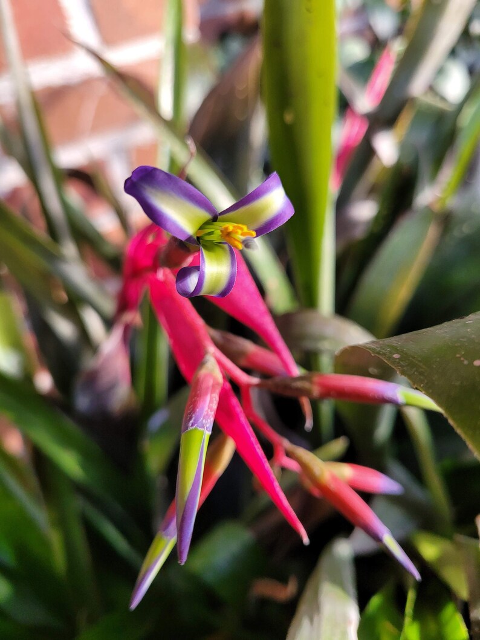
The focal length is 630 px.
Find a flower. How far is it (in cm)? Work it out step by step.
Location: (194, 447)
Opposite edges: (181, 562), (210, 353)
Size in pixels = √((210 - 181)² + (562 - 353)²) = 211 px
Physical size ≈ 4.8 cm
Distance from the camera = focal length × physical size / size in pixels = 630 × 4.8 / 211 = 14.3 cm
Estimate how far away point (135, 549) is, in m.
0.274
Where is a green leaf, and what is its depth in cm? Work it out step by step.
Location: (201, 177)
Opposite edges: (84, 45), (291, 296)
Size in pixels = √((291 - 84)² + (296 - 45)²) = 325 px
Physical size ≈ 11.6 cm
Distance from the camera = focal length × physical size / size in pixels = 630 × 11.6 / 325 = 22.5 cm
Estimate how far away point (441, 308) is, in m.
0.285
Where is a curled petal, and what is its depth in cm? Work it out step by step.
Location: (170, 202)
Opposite edges: (131, 174), (202, 224)
Size in pixels = √((202 - 131)² + (224 - 174)²) = 87 px
Physical size ≈ 1.8 cm
Distance from the camera = focal length × physical size / size in pixels = 630 × 1.8 / 87 = 13.0 cm
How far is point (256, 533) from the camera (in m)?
0.240
